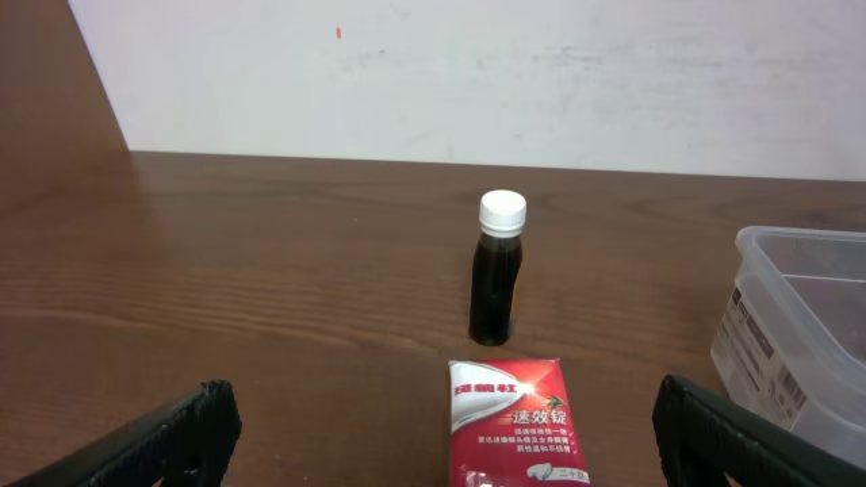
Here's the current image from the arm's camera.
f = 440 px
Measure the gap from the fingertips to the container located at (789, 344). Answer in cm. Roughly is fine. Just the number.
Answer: 23
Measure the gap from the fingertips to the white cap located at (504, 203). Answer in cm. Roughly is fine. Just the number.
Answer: 20
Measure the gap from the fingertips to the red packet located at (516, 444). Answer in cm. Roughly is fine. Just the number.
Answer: 15
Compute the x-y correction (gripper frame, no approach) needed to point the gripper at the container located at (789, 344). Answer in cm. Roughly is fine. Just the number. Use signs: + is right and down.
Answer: 19, 8
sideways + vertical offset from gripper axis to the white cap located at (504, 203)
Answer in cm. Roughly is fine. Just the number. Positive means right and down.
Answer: 4, 3
